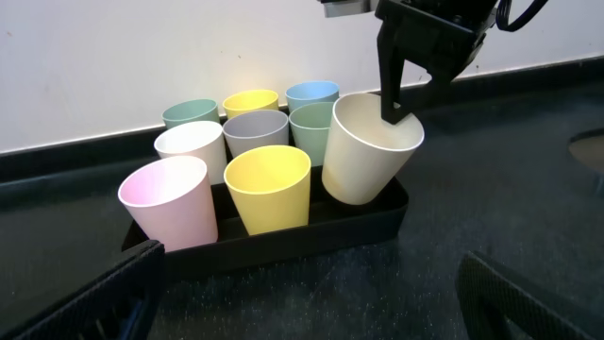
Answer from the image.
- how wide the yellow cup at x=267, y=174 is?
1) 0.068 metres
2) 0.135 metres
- 1
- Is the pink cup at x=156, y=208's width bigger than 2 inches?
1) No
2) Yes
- 2
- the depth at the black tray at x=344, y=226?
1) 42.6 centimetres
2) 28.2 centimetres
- 2
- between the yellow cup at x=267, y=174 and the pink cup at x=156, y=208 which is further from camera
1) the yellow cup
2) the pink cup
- 1
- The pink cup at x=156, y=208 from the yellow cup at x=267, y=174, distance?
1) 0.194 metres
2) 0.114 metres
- 2
